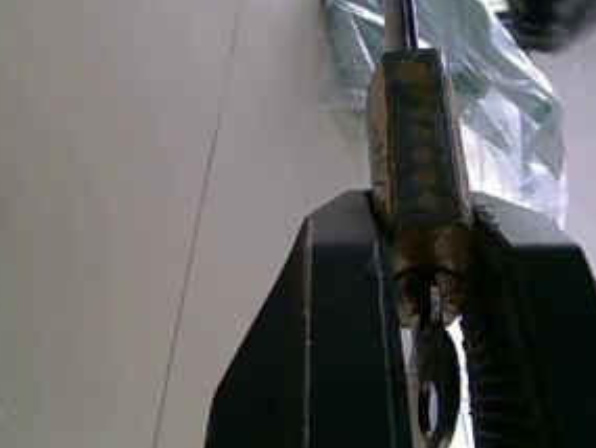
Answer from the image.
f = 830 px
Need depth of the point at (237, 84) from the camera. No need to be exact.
Roughly 40 centimeters.
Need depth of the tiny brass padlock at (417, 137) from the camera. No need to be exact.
Roughly 10 centimeters.
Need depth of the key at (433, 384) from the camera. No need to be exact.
Roughly 9 centimeters.
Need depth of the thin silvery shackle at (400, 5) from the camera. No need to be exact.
Roughly 13 centimeters.
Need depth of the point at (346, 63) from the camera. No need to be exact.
Roughly 50 centimeters.
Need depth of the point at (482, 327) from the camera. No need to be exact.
Roughly 8 centimeters.
